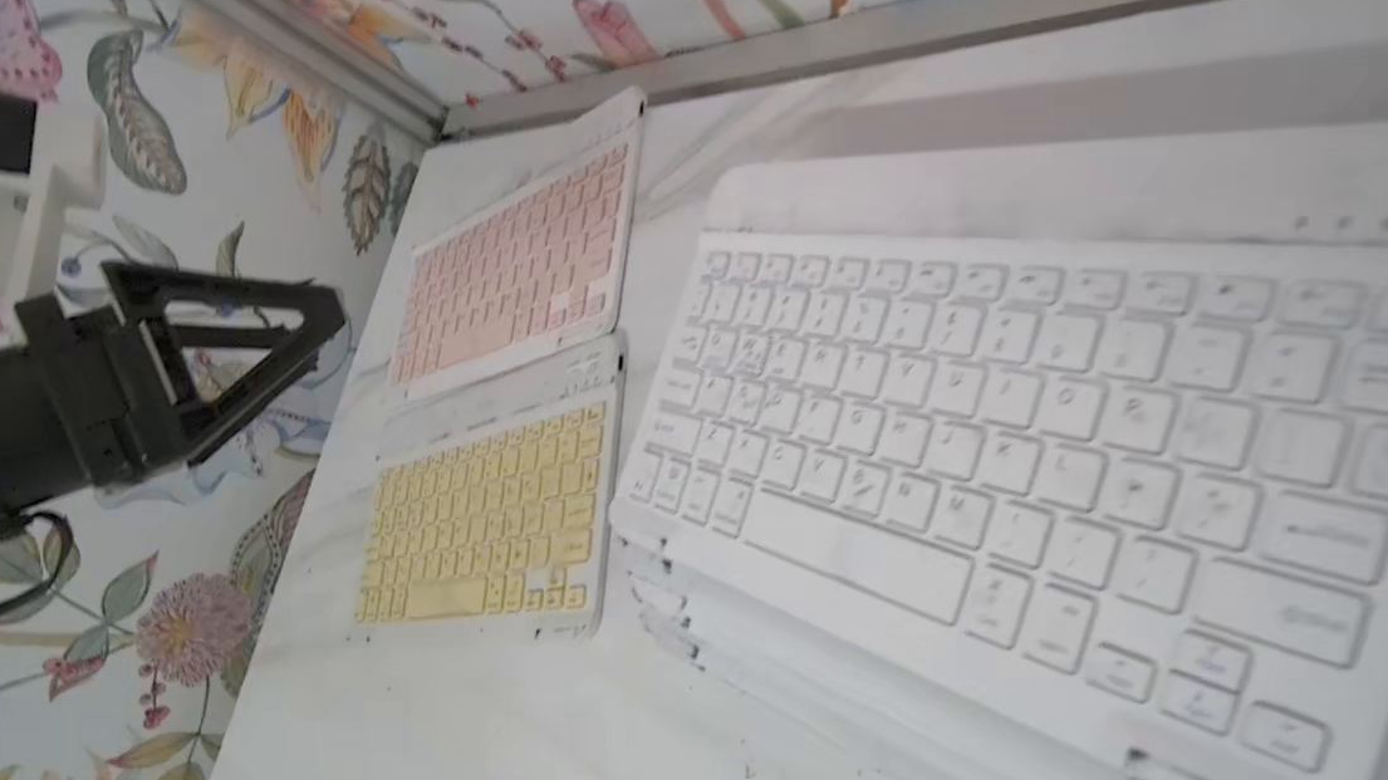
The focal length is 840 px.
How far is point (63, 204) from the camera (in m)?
0.315
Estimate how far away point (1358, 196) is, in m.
0.189
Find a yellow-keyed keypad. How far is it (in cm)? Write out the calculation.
Position in the image: (487, 515)
Endpoints: (477, 441), (488, 616)
Span in the image = √((488 − 477)² + (616 − 441)²) = 175 px
True span ≈ 10.3 cm
Distance from the camera = focal length × true span / span in the image = 840 × 10.3 / 175 = 49.4 cm
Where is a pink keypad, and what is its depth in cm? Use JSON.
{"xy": [504, 279], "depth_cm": 53.6}
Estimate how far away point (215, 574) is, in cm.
71.0
